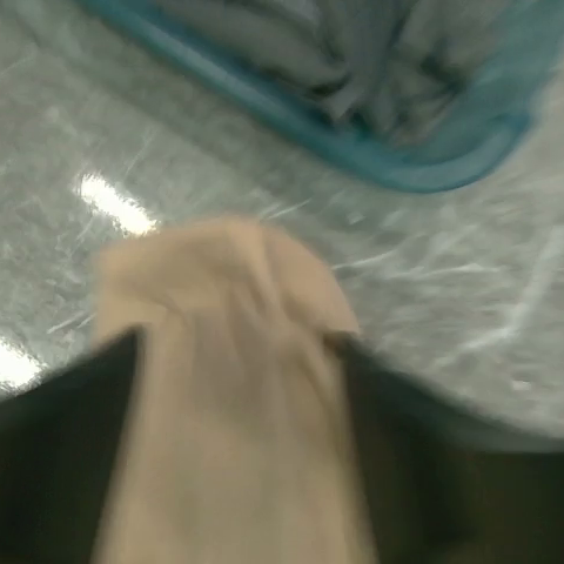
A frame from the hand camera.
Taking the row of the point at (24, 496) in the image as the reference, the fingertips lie above it.
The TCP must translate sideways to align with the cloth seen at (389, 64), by 0.089 m right.
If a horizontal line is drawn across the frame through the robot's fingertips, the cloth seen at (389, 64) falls above it.
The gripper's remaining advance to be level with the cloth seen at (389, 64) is 0.221 m.
